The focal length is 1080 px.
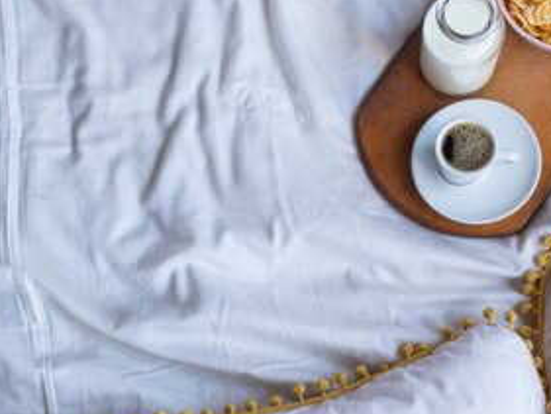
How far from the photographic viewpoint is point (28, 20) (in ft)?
3.31

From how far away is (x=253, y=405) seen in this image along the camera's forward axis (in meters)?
0.85

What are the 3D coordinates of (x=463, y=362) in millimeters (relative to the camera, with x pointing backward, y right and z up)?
(-803, 141, -116)

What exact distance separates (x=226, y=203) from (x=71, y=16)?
23 cm

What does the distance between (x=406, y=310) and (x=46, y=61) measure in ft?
1.31

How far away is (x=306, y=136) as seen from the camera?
0.97 m

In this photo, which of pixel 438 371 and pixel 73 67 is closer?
pixel 438 371

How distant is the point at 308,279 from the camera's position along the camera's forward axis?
0.92 m

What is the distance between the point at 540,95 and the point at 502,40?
0.06 meters

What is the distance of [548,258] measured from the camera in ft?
2.99

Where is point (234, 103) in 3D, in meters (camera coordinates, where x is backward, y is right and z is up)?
(-0.97, -0.04, 0.09)

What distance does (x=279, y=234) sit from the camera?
92 cm

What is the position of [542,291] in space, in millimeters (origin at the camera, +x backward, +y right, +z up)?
(-908, 225, -71)

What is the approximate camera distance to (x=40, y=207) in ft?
3.11

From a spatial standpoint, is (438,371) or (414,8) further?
(414,8)

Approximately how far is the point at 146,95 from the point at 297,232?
0.63 ft

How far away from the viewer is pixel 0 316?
907 mm

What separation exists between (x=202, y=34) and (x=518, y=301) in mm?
369

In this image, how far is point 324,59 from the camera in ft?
3.25

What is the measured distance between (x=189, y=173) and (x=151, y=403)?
0.67ft

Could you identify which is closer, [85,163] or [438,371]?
[438,371]
